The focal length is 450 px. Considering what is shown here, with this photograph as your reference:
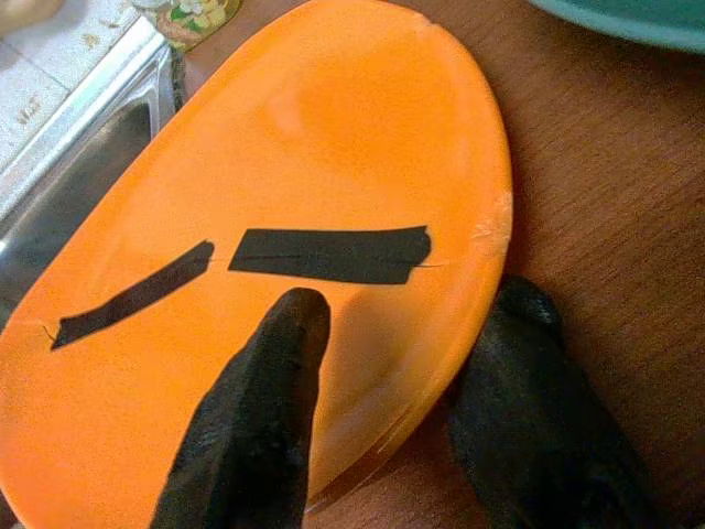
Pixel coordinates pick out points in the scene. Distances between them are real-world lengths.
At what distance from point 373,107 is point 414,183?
41 millimetres

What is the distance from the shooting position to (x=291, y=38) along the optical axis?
0.701 ft

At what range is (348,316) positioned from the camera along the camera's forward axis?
0.371 ft

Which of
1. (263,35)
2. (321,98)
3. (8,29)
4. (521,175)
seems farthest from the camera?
(8,29)

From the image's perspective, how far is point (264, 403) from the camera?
64 mm

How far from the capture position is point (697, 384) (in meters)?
0.073

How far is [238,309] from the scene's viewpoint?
0.485ft

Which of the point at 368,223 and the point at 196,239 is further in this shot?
the point at 196,239

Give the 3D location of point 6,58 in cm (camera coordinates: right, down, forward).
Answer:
(-36.0, -21.1, 45.9)

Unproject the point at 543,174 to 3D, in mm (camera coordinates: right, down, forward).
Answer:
(44, -20, 102)

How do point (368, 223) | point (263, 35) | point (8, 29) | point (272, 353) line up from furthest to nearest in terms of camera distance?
point (8, 29) → point (263, 35) → point (368, 223) → point (272, 353)

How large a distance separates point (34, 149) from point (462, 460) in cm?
59.6

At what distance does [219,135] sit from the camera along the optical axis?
22.5 cm

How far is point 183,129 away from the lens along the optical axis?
0.252 metres

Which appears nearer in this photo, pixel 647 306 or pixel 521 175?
pixel 647 306

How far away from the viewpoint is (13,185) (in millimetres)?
508

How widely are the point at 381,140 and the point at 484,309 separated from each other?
0.245 ft

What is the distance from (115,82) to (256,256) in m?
0.417

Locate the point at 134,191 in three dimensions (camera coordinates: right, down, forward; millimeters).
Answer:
(-123, -40, 248)

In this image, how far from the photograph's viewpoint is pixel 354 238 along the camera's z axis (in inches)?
5.09

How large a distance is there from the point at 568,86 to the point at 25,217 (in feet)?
1.768

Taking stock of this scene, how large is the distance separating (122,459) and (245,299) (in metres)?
0.065

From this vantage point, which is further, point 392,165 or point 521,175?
point 392,165
